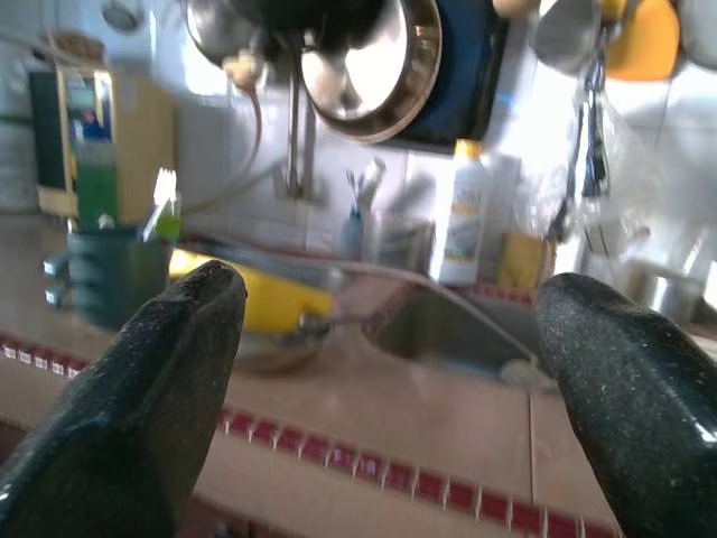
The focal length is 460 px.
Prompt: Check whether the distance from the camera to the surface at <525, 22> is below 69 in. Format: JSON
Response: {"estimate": true}

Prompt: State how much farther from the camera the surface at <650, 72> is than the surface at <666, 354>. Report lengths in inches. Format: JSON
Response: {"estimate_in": 23.5}

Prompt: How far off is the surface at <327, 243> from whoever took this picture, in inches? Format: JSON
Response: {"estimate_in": 35.5}

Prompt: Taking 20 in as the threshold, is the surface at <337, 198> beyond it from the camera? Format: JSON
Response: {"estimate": true}

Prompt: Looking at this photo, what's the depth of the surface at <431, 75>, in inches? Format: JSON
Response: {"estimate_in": 27.8}

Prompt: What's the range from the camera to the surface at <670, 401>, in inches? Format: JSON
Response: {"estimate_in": 2.4}

